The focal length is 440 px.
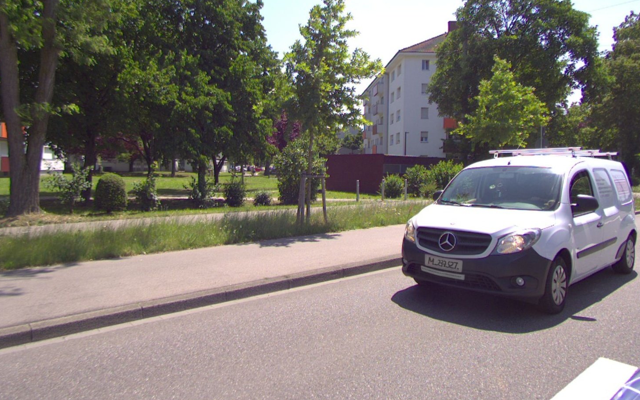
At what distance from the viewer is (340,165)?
1112 inches

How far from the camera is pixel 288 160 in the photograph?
17.0 meters

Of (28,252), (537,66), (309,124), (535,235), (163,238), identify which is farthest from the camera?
(537,66)

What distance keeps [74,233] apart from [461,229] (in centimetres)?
614

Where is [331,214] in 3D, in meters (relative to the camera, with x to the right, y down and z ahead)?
(0.26, 0.34, 10.83)

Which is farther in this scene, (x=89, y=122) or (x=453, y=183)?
(x=89, y=122)

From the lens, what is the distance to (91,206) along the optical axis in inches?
448

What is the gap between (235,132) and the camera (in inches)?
669

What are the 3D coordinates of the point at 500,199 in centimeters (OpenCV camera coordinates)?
(239, -2, 601)

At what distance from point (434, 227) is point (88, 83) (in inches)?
643

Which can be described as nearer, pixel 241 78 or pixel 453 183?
pixel 453 183

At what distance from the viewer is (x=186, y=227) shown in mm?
8377

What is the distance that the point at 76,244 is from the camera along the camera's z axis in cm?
669

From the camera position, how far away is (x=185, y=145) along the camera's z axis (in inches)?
570

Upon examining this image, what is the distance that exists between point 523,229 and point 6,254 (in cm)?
671

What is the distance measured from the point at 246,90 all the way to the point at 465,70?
1544 cm

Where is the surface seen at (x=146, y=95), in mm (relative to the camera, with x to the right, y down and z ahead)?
(-5808, -3358, 14021)

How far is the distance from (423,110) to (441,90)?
69.7ft

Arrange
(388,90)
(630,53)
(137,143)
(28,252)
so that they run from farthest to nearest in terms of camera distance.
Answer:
1. (388,90)
2. (630,53)
3. (137,143)
4. (28,252)

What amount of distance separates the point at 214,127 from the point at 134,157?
16.1m

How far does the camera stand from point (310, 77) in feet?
33.9

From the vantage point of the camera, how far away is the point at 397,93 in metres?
53.7

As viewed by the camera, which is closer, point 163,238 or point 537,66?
point 163,238
